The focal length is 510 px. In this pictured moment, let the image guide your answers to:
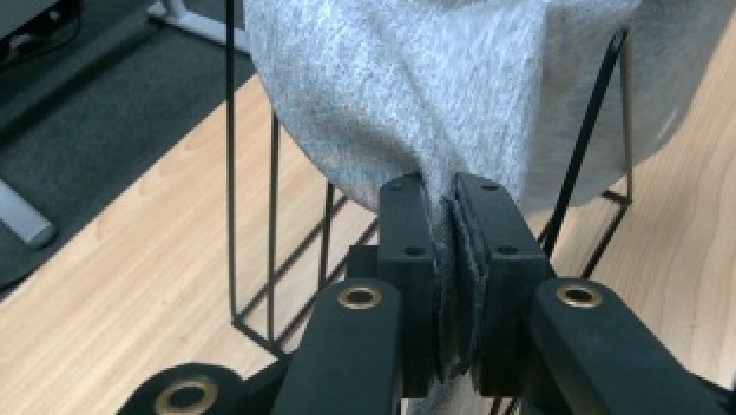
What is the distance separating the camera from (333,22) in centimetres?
11.9

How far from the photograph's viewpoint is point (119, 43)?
5.741ft

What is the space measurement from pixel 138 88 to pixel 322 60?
5.384ft

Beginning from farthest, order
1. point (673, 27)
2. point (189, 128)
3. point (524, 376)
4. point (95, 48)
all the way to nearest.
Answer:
1. point (95, 48)
2. point (189, 128)
3. point (673, 27)
4. point (524, 376)

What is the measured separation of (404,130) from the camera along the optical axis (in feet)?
0.364

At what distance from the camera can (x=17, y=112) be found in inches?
63.28

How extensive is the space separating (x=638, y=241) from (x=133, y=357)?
301mm

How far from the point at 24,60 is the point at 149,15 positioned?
1.443 feet

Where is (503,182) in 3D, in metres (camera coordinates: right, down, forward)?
(0.033, -0.006, 0.122)

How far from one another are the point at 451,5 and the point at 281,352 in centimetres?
21.1

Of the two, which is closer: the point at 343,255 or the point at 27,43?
the point at 343,255

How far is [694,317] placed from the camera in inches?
10.05

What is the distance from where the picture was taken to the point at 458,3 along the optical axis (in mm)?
133

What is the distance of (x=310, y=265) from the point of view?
0.317 metres

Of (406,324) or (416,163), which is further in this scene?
(416,163)

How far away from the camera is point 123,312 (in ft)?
1.055

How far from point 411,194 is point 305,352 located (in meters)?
0.049

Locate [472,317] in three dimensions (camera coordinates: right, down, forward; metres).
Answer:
(0.018, 0.019, 0.087)

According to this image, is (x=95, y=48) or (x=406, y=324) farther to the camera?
(x=95, y=48)

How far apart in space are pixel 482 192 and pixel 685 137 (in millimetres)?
294

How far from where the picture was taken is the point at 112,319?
1.049 feet

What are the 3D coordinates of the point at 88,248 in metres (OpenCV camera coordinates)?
(-0.189, 0.029, 0.357)

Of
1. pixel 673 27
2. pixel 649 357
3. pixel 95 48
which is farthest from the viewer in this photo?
pixel 95 48
